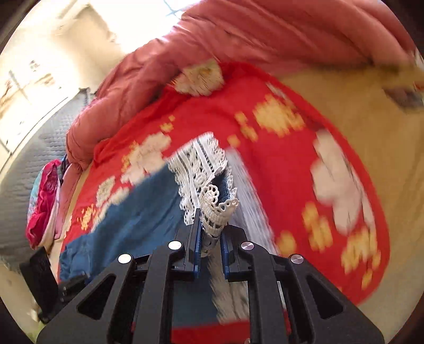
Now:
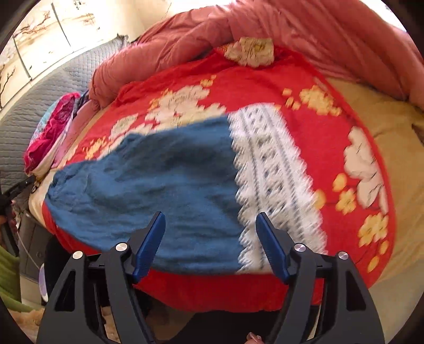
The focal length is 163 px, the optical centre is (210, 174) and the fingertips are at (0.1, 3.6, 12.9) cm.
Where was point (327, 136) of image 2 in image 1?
[289, 160]
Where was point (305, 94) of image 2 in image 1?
[260, 112]
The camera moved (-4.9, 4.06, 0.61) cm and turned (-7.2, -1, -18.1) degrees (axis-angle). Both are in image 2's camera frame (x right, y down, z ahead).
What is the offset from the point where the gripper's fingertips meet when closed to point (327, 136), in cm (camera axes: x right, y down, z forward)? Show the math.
Same point in image 1: (289, 160)
Lens distortion: too large to triangulate
Depth ≈ 16.1 cm
Right of the camera ≈ 14.6 cm
Down from the camera ≈ -4.7 cm
From the fingertips = (right, down, depth) − fingertips = (14.6, -4.7, 16.1) − (0.1, 3.6, 12.9) = (14.5, -8.3, 3.2) cm
Is that point where the fingertips would close? no
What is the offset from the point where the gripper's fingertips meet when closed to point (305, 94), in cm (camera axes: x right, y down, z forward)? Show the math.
Same point in image 1: (260, 112)
Lens distortion: too large to triangulate
Depth ≈ 22.5 cm
Right of the camera ≈ 16.6 cm
Down from the camera ≈ -13.9 cm
From the fingertips = (right, down, depth) − fingertips = (16.6, -13.9, 22.5) − (0.1, 3.6, 12.9) = (16.5, -17.5, 9.6) cm
Is that point where the fingertips would close? no
